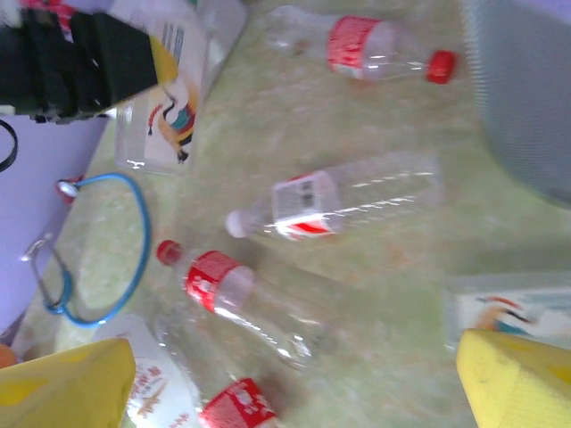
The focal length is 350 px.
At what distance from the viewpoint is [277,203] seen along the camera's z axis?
0.35m

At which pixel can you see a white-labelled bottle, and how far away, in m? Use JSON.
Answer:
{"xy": [335, 205], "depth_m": 0.346}

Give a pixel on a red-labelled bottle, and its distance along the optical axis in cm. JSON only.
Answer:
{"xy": [242, 299], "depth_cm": 36.1}

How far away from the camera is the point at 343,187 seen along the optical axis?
38.5 cm

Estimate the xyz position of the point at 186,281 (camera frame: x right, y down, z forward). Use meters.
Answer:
(-0.111, 0.073, 0.377)

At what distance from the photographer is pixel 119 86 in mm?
232

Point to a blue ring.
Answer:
(145, 237)

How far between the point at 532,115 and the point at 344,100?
0.813 ft

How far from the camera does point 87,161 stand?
0.71 meters

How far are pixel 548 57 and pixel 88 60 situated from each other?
255mm

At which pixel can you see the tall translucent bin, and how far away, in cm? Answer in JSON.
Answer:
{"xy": [526, 89], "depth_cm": 17.7}

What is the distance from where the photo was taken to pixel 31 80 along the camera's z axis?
0.22 meters

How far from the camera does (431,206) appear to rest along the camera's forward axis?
33.6cm

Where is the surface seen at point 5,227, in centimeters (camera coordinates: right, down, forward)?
(-50.8, 2.4, 61.8)

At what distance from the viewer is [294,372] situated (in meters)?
0.35

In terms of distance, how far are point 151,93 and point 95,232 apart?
39.9 centimetres

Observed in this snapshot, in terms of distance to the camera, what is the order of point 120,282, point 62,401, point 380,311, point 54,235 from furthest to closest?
point 54,235 > point 120,282 > point 380,311 > point 62,401

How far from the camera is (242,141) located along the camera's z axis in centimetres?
47.8

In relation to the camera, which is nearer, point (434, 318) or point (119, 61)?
point (119, 61)

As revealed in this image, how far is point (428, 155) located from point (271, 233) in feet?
0.63

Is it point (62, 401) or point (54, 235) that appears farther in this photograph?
point (54, 235)
